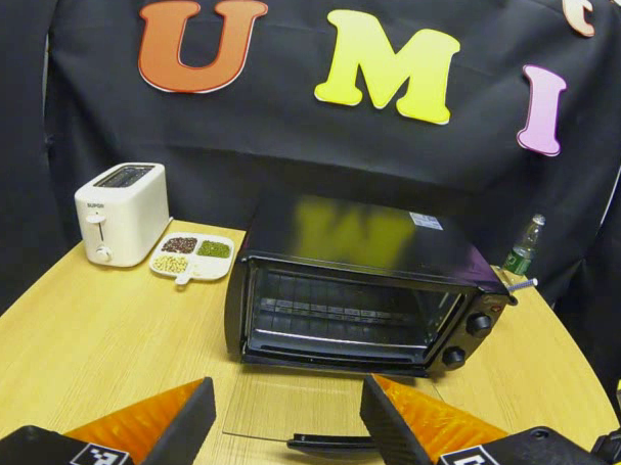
Query: how far the point at (331, 39) from the plastic bottle at (521, 246)
In centimeters, please. Just the number.
Result: 67.5
Query: How far does the white toaster at (121, 213) lie from the point of view of this shot? In centimeters, please. Just the number.
Result: 46.4
Query: What's the distance to the plastic bottle at (521, 246) from the camera position? In centimeters, please. Just the number.
Result: 60.7
Query: Between the black electric oven at (362, 295) and the point at (333, 410), how far is it? In centimeters, please. Just the number.
Result: 19.7
Query: From the camera, how far is the black electric oven at (362, 295)? In centimeters, please. Just the number.
Result: 47.4
Query: Roughly how far is the white toaster at (121, 213) from the point at (403, 101) in the actual scene? In centimeters, please. Just the number.
Result: 65.8
